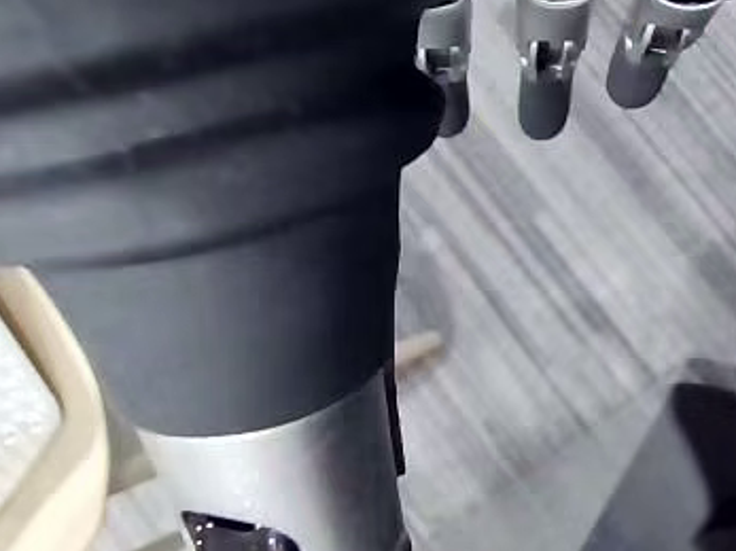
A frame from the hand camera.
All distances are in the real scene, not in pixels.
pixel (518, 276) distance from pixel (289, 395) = 66.1 cm
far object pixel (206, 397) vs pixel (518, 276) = pixel (518, 276)
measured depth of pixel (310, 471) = 6.7 cm
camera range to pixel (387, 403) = 7.5 cm
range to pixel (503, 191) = 69.0 cm
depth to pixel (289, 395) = 6.4 cm
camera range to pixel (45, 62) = 5.0 cm
